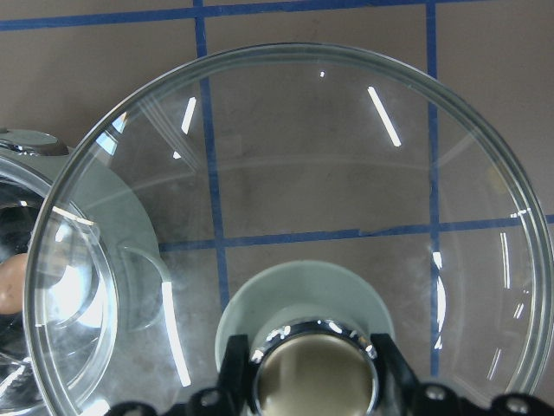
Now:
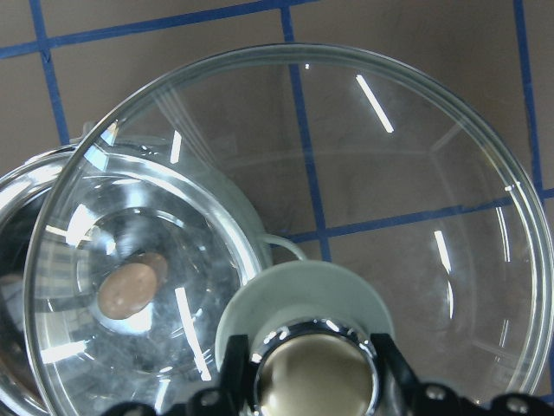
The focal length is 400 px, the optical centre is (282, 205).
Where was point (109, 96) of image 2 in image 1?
[20, 87]
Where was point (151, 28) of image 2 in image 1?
[66, 24]
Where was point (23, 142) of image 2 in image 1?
out of view
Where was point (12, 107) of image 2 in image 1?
out of view
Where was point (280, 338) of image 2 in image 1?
moved
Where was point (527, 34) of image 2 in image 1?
[437, 70]
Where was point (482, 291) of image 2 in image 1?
hidden
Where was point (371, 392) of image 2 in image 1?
moved
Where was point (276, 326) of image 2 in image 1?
moved
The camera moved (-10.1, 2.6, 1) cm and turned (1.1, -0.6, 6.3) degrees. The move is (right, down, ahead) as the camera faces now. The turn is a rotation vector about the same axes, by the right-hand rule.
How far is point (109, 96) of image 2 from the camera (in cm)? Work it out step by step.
Match in image 1: (20, 87)
Lens distortion: small
With the camera's turn undone = (20, 87) rotated by (-1.1, 0.6, -6.3) degrees = (16, 125)
Parallax in x = 16 − 109 = -93 px
Pixels from centre = 16 − 282 = -266 px
Depth = (focal length × move right − pixels from centre × move ahead) / parallax = (400 × (-10.1) − (-266) × 1) / (-93) = (-4040 − (-266)) / (-93) = -3774 / (-93) = 40.6 cm
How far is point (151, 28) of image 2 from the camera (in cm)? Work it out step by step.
Match in image 1: (66, 24)
Lens distortion: small
With the camera's turn undone = (66, 24) rotated by (-1.1, 0.6, -6.3) degrees = (55, 58)
Parallax in x = 55 − 151 = -96 px
Pixels from centre = 55 − 282 = -227 px
Depth = (focal length × move right − pixels from centre × move ahead) / parallax = (400 × (-10.1) − (-227) × 1) / (-96) = (-4040 − (-227)) / (-96) = -3813 / (-96) = 39.7 cm
